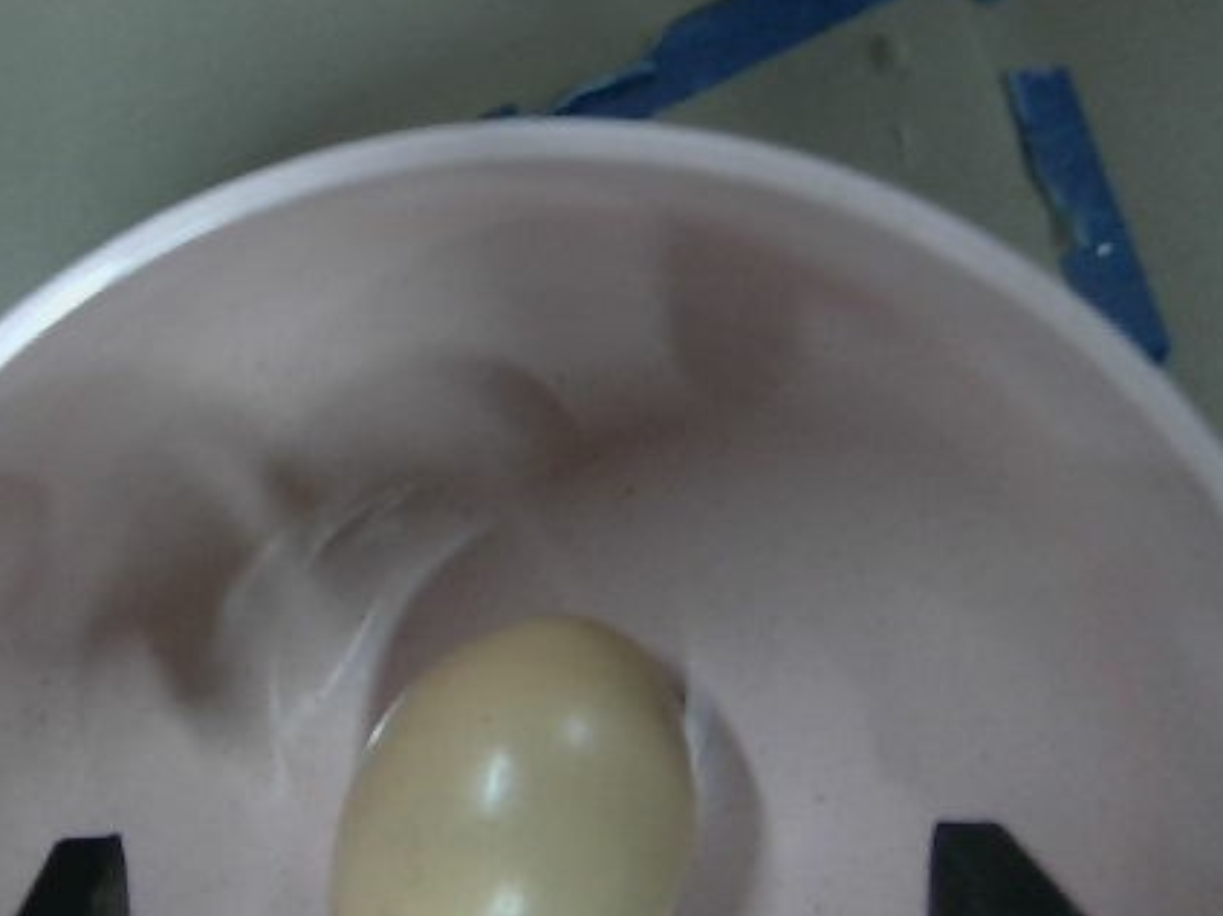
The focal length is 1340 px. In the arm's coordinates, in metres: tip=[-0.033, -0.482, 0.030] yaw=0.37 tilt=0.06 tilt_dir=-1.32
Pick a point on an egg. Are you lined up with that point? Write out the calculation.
Egg: at (516, 833)
Going straight down, the gripper lands at: (519, 868)
Offset right in the image ≈ -0.001 m
Offset up in the image ≈ 0.008 m
Image right, in the arm's axes = (cos(yaw), sin(yaw)) = (cos(0.37), sin(0.37)) = (0.932, 0.362)
Image up, in the arm's axes = (-sin(yaw), cos(yaw)) = (-0.362, 0.932)
Move = offset right * image right + offset up * image up = -0.001 * (0.932, 0.362) + 0.008 * (-0.362, 0.932) = (-0.004, 0.007) m
New position = tip + move = (-0.033, -0.482) + (-0.004, 0.007) = (-0.037, -0.475) m
Length of the move = sqrt((-0.004)^2 + 0.007^2) = 0.008 m
Lined up (within 0.02 m)? 0.008 < 0.02, so yes
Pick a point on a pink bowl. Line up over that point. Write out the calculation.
Pink bowl: at (787, 414)
Going straight down, the gripper lands at: (519, 868)
Offset right in the image ≈ 0.032 m
Offset up in the image ≈ 0.054 m
Image right, in the arm's axes = (cos(yaw), sin(yaw)) = (cos(0.37), sin(0.37)) = (0.932, 0.362)
Image up, in the arm's axes = (-sin(yaw), cos(yaw)) = (-0.362, 0.932)
Move = offset right * image right + offset up * image up = 0.032 * (0.932, 0.362) + 0.054 * (-0.362, 0.932) = (0.010, 0.062) m
New position = tip + move = (-0.033, -0.482) + (0.010, 0.062) = (-0.023, -0.420) m
Length of the move = sqrt(0.010^2 + 0.062^2) = 0.063 m
Already lined up (within 0.02 m)? 0.063 >= 0.02, so no
